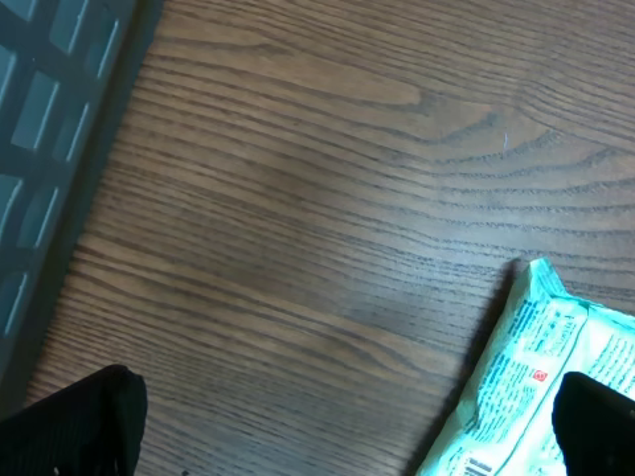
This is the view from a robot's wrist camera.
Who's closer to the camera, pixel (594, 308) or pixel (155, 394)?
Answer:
pixel (594, 308)
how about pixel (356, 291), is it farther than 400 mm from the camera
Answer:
no
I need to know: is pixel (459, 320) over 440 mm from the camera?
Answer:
no
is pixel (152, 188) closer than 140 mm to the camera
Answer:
no
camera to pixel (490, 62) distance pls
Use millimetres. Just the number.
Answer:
213
